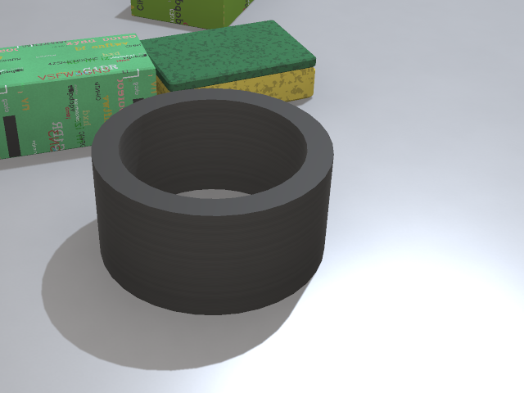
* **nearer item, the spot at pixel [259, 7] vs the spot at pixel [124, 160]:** the spot at pixel [124, 160]
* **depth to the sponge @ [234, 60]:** 0.452 m
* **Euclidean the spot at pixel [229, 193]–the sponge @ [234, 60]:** 0.092 m
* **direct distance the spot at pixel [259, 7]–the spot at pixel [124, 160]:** 0.263 m
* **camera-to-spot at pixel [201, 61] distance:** 0.450 m
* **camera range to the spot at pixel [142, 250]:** 0.316 m
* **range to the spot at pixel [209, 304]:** 0.323 m
